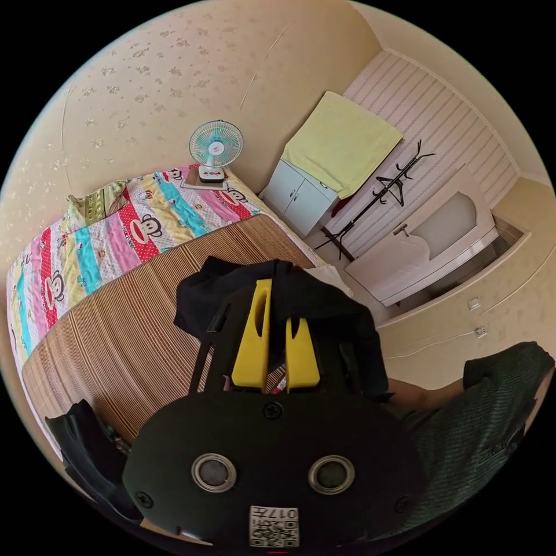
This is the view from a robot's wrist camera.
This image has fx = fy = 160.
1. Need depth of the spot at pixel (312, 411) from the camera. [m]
~0.046m
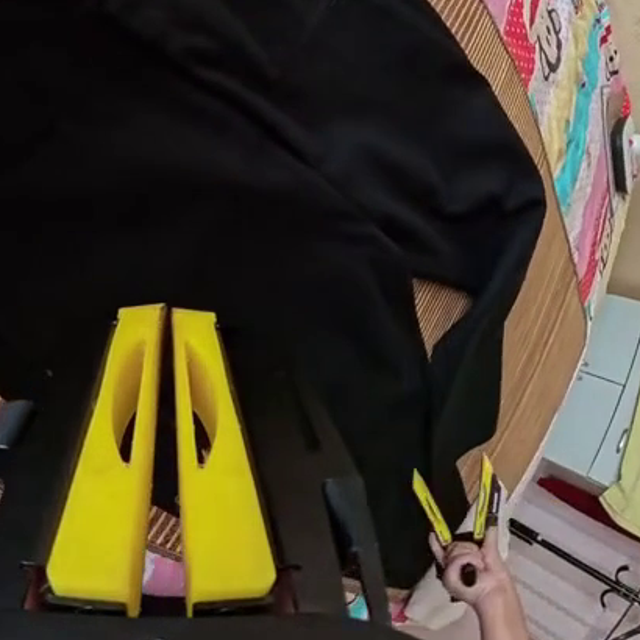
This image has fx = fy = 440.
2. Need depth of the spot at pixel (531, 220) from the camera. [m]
~0.563m
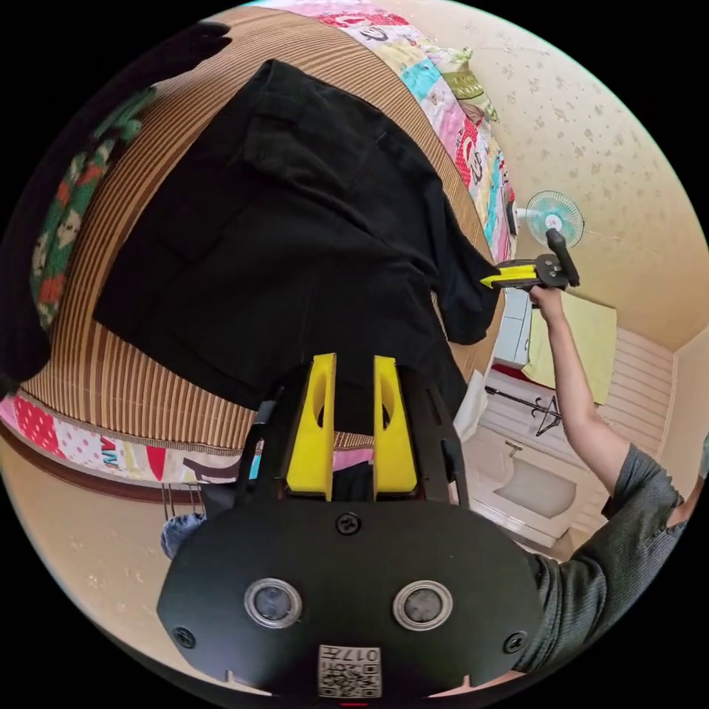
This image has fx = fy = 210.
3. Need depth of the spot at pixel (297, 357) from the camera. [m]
~0.259m
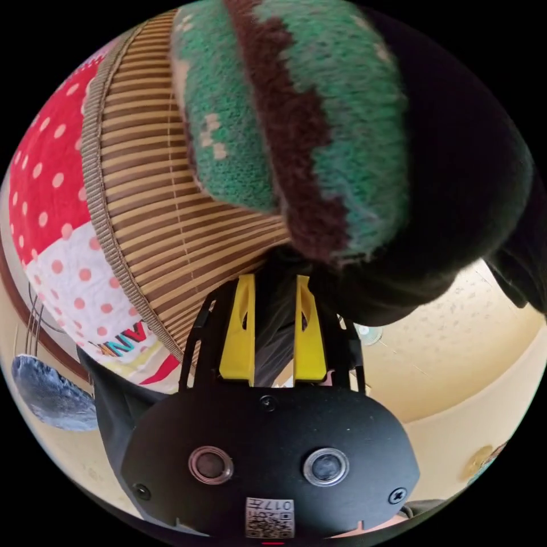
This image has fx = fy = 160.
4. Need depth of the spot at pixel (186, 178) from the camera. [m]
~0.083m
